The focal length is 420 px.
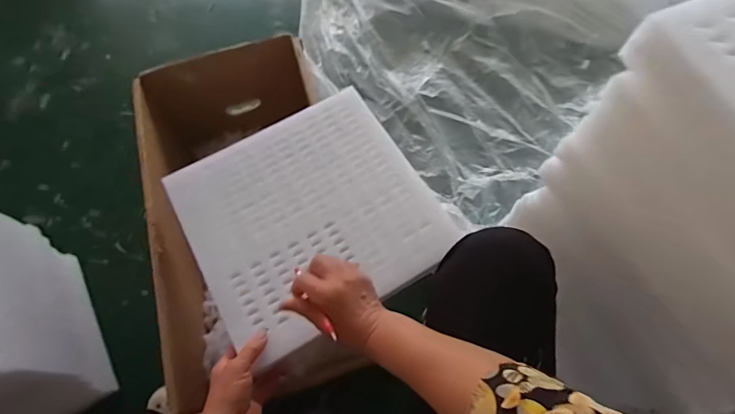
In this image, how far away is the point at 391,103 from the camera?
1151 millimetres

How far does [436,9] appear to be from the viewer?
4.129ft

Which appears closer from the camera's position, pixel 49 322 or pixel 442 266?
pixel 442 266

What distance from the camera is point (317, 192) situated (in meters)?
0.66

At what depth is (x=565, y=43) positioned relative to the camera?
1.20 m

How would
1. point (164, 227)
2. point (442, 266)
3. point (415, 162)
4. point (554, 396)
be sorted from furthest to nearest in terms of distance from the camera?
point (415, 162) → point (164, 227) → point (442, 266) → point (554, 396)

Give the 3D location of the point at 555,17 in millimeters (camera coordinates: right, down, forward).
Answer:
(540, -544, 1215)

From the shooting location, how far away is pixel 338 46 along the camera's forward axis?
1.21 meters

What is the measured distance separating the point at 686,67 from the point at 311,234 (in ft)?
1.54

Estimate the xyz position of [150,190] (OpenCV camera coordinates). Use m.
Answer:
(-0.358, -0.027, 0.700)

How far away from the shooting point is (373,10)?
1236mm

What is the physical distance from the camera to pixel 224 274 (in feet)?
1.98

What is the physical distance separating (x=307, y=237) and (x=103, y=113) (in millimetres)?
1028

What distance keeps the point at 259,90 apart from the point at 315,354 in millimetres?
632

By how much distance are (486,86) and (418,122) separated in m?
0.22

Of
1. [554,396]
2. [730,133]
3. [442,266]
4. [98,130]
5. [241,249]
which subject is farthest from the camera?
[98,130]

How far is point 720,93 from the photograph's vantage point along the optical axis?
0.31m

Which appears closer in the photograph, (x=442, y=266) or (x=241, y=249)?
(x=442, y=266)

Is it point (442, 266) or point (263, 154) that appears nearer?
point (442, 266)

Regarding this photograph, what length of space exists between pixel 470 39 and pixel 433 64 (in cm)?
12.3

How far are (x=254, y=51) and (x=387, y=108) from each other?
0.37 metres

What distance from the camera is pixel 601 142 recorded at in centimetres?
42.5

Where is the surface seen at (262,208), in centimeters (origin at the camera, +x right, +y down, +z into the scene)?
(-15.9, 0.2, 64.5)
